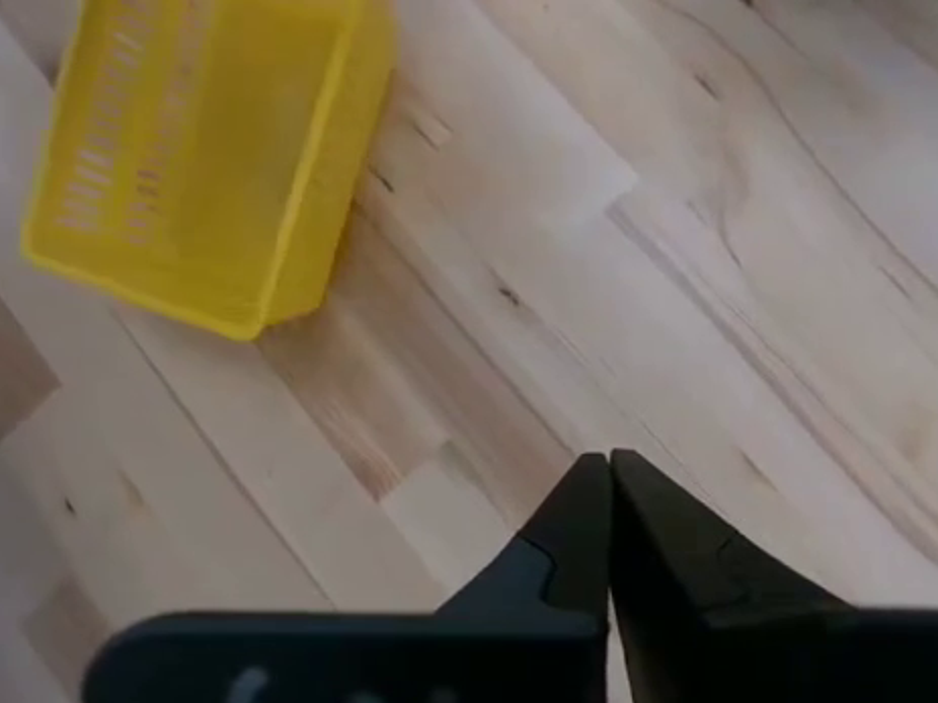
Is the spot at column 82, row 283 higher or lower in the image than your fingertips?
higher
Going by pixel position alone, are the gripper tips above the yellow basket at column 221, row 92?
no
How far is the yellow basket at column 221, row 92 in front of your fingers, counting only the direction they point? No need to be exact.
about 24 centimetres
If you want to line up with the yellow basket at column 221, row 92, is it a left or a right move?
left
